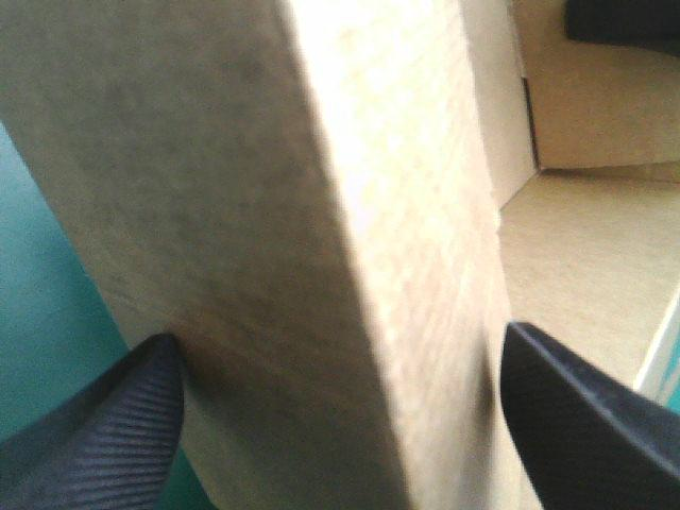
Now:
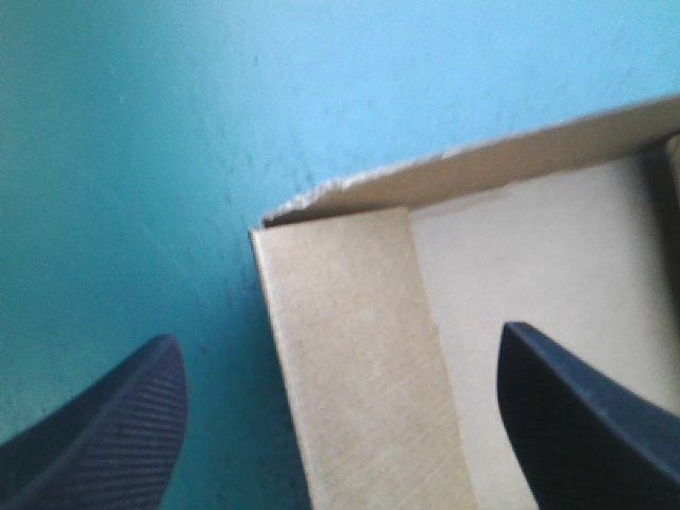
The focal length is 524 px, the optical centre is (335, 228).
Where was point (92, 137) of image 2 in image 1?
out of view
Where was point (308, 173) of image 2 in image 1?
out of view
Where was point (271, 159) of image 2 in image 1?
out of view
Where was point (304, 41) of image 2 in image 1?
out of view
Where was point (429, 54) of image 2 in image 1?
out of view
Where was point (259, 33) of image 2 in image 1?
out of view
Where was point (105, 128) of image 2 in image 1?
out of view
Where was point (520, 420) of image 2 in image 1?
on the gripper
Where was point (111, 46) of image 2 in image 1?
out of view
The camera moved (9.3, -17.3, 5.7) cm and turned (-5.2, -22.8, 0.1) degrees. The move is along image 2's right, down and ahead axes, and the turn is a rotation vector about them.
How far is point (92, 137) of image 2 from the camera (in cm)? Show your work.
Match in image 1: out of view, so can't triangulate
Depth by eye ≈ 25.8 cm
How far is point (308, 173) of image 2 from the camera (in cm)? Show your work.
Match in image 1: out of view, so can't triangulate
Depth by eye ≈ 26.6 cm
